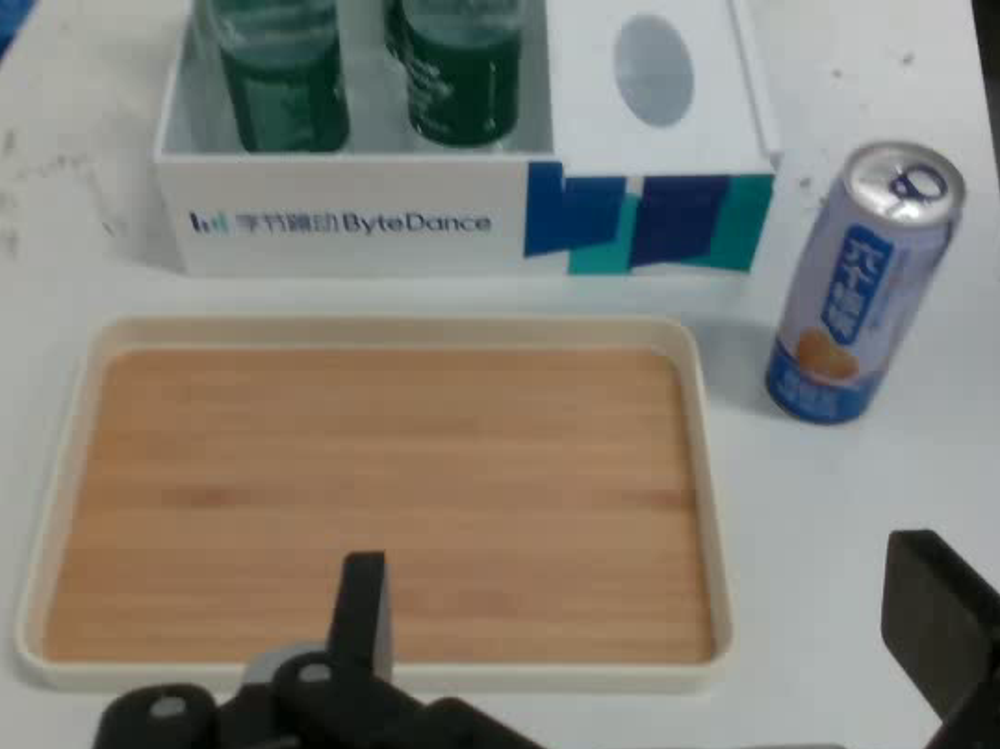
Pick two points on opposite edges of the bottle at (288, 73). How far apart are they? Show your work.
Physical size ≈ 5.6 cm
Opposite edges: (227, 81), (339, 68)
Size in pixels = √((339 − 227)² + (81 − 68)²) = 113 px
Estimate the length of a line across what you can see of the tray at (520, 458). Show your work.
Physical size ≈ 29.9 cm
Opposite edges: (47, 504), (715, 504)
Size in pixels = 715 − 47 = 668 px
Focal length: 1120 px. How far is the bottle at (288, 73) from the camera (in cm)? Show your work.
Depth = focal length × physical size / size in pixels = 1120 × 5.6 / 113 = 55.5 cm
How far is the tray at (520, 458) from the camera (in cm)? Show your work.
Depth = focal length × physical size / size in pixels = 1120 × 29.9 / 668 = 50.1 cm
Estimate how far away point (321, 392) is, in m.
0.55
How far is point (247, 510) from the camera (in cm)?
51.4
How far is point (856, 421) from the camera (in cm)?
54.3
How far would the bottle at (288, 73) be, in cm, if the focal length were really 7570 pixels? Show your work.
Depth = focal length × physical size / size in pixels = 7570 × 5.6 / 113 = 375.2 cm
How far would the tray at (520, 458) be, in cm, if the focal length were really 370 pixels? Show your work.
Depth = focal length × physical size / size in pixels = 370 × 29.9 / 668 = 16.6 cm
